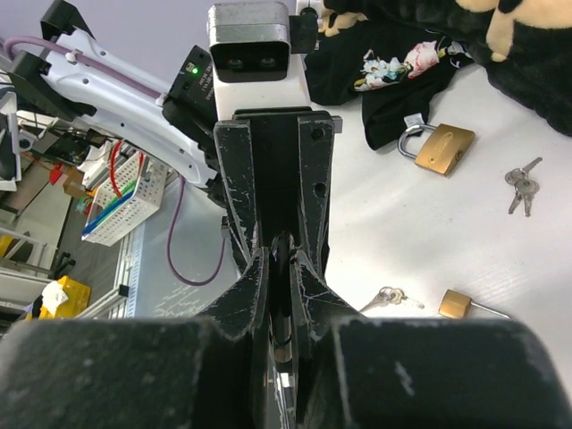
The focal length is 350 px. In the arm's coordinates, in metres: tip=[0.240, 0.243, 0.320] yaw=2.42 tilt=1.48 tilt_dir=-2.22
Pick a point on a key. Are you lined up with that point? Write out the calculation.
Key: pixel (517, 174)
Spot straight below the gripper: (465, 358)
Offset right in the image: about 0.106 m
Offset up in the image: about 0.188 m
Image right, in the arm's axes = (cos(yaw), sin(yaw)) = (cos(2.42), sin(2.42)) = (-0.751, 0.661)
Image up, in the arm's axes = (-sin(yaw), cos(yaw)) = (-0.661, -0.751)
Move = offset right * image right + offset up * image up = 0.106 * (-0.751, 0.661) + 0.188 * (-0.661, -0.751) = (-0.204, -0.071) m
Goal = tip + move = (0.240, 0.243) + (-0.204, -0.071) = (0.036, 0.172) m
Length of the move = sqrt((-0.204)^2 + (-0.071)^2) = 0.216 m
Lined up (within 0.02 m)? 0.216 >= 0.02, so no
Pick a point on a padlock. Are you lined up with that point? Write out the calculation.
Padlock: pixel (448, 143)
Spot straight below the gripper: (465, 358)
Offset right in the image: about 0.050 m, after correcting for the viewing angle (in raw pixels, the point is left of the landing spot)
Offset up in the image: about 0.260 m
Image right, in the arm's axes = (cos(yaw), sin(yaw)) = (cos(2.42), sin(2.42)) = (-0.751, 0.661)
Image up, in the arm's axes = (-sin(yaw), cos(yaw)) = (-0.661, -0.751)
Move = offset right * image right + offset up * image up = 0.050 * (-0.751, 0.661) + 0.260 * (-0.661, -0.751) = (-0.209, -0.162) m
Goal = tip + move = (0.240, 0.243) + (-0.209, -0.162) = (0.031, 0.081) m
Length of the move = sqrt((-0.209)^2 + (-0.162)^2) = 0.264 m
Lined up (within 0.02 m)? 0.264 >= 0.02, so no
